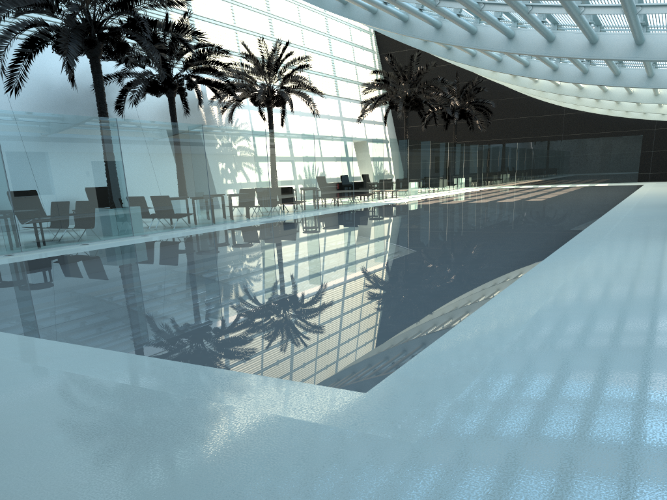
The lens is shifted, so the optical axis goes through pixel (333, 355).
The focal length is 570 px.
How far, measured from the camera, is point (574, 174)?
3501 centimetres

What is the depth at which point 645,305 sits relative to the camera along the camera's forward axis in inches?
202

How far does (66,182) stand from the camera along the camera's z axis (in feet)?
39.4

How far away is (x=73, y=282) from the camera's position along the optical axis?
25.9 feet

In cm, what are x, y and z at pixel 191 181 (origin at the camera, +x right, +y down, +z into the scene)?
(-377, -462, 1511)

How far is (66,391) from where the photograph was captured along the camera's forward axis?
3585mm

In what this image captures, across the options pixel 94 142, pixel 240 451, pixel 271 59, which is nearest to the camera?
pixel 240 451

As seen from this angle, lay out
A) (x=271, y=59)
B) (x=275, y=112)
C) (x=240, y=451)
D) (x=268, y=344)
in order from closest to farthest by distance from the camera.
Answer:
(x=240, y=451), (x=268, y=344), (x=271, y=59), (x=275, y=112)

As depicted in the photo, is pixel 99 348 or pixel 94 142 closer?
pixel 99 348

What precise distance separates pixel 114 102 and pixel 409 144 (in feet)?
43.4

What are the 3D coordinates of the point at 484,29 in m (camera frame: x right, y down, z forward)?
(3.75, -8.08, 14.07)

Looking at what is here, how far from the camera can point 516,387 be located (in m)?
3.34

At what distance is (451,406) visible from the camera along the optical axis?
3.11 meters

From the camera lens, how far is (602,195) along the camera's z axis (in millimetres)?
23130

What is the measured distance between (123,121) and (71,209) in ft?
8.33

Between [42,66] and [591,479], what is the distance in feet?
70.9

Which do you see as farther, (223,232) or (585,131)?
(585,131)

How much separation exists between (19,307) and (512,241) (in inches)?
309

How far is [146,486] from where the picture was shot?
2431mm

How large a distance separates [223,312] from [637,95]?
78.8 feet

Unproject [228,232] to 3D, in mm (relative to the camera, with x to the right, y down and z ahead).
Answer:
(-2632, -3112, 14297)

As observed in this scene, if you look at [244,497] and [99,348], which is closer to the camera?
[244,497]

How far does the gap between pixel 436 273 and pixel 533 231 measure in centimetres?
523
